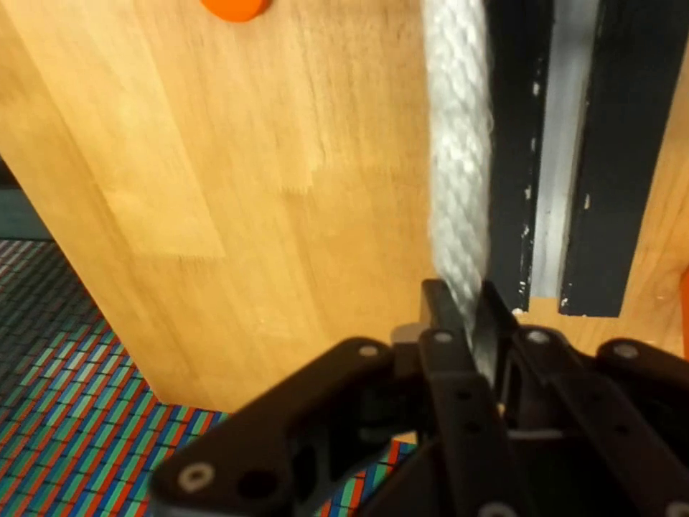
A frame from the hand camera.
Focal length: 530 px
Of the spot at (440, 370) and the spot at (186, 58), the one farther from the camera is the spot at (186, 58).
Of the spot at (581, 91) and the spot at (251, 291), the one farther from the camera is the spot at (251, 291).
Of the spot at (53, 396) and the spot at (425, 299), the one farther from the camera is the spot at (53, 396).
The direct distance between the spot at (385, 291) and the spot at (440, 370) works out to 247 mm.
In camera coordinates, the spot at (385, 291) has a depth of 357 mm.
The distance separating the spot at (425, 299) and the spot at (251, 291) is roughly 257 mm.
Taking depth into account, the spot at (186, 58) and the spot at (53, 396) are 924 mm apart.
